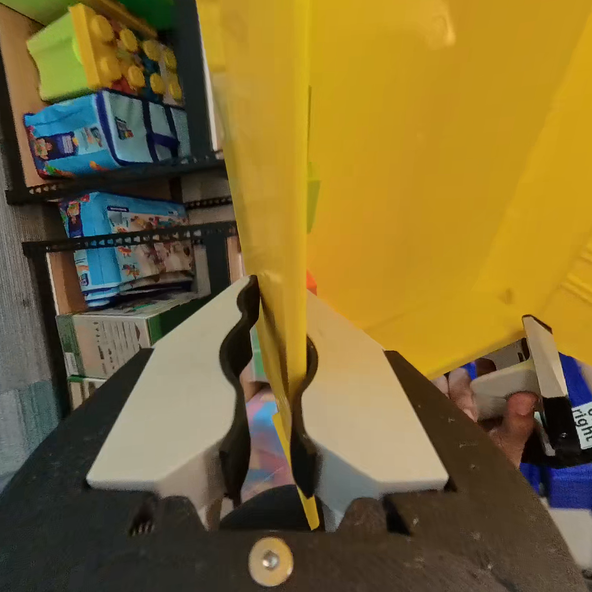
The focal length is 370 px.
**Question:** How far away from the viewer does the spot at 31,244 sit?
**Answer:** around 103 centimeters

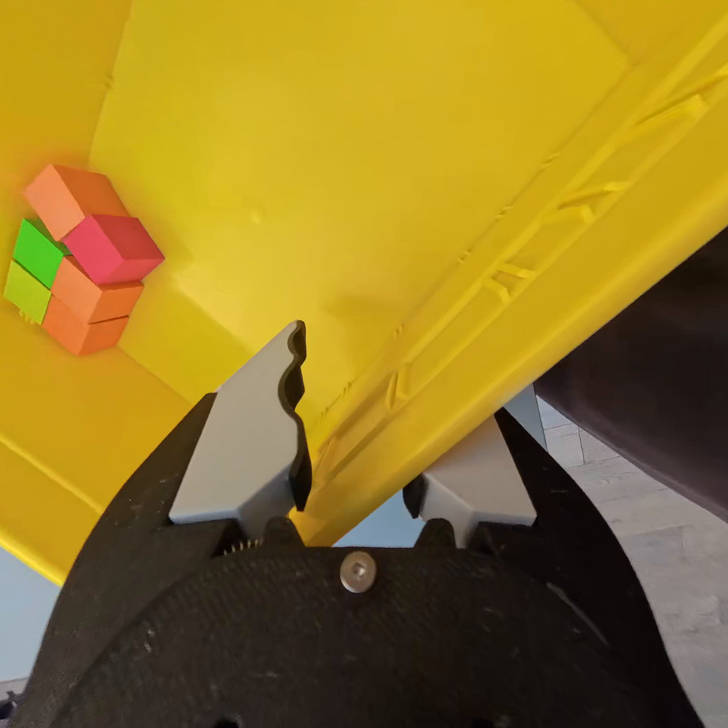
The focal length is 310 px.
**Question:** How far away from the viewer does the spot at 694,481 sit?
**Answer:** around 18 centimeters

